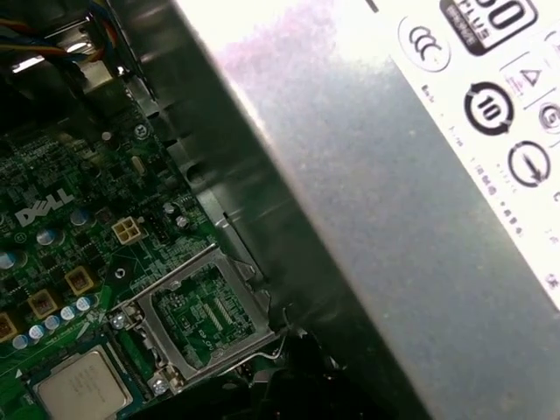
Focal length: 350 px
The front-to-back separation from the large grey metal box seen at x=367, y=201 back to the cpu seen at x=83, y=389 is 0.11 meters.
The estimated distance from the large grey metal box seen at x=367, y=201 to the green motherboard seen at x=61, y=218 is 0.17 meters.
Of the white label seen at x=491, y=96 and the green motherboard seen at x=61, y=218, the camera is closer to the white label.
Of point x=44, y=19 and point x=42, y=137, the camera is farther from point x=42, y=137.
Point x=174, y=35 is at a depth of 0.05 meters.
